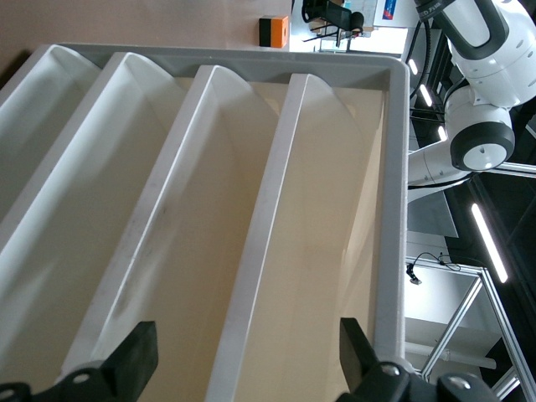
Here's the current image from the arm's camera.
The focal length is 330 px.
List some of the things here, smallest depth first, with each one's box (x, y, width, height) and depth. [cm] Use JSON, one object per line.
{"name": "white plastic divided bin", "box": [0, 45, 409, 356], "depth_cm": 17.3}
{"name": "orange and black box", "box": [259, 16, 30, 32], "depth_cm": 86.2}

